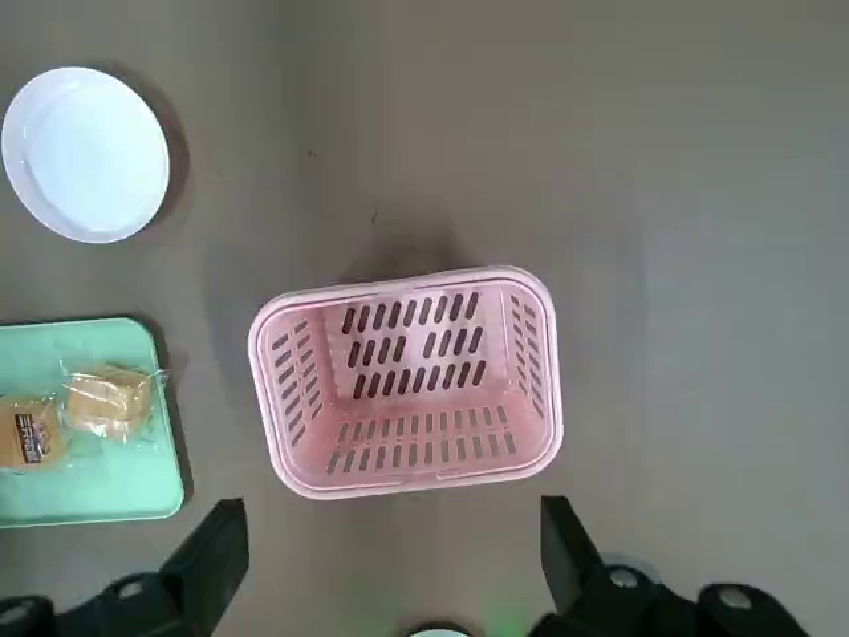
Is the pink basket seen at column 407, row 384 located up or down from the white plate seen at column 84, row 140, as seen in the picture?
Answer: down
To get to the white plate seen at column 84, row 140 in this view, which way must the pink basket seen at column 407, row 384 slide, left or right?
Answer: left
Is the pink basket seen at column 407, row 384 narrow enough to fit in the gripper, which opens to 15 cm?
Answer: no
